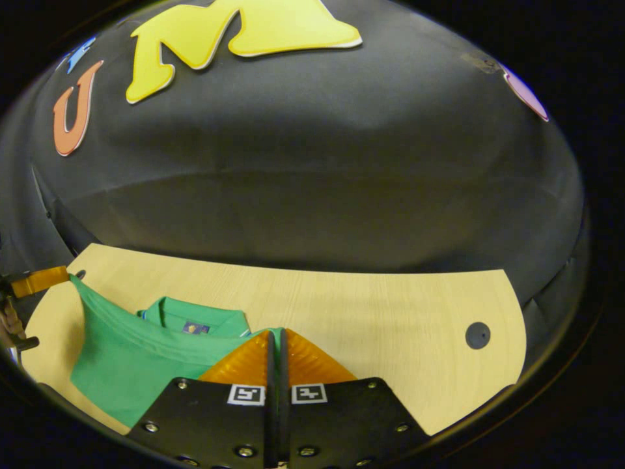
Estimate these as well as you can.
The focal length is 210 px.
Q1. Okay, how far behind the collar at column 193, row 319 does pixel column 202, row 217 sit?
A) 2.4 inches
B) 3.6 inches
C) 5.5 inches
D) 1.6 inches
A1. A)

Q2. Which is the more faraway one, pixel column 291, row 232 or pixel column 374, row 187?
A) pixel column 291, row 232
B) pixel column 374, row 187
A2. A)

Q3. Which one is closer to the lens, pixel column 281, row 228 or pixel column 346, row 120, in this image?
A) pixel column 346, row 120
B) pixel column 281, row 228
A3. A)

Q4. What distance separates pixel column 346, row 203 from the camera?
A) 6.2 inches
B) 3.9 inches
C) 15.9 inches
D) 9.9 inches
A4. D)

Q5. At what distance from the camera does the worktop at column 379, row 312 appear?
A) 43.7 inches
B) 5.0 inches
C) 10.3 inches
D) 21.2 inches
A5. C)

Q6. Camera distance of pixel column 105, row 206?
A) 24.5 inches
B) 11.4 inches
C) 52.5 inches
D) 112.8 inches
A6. B)

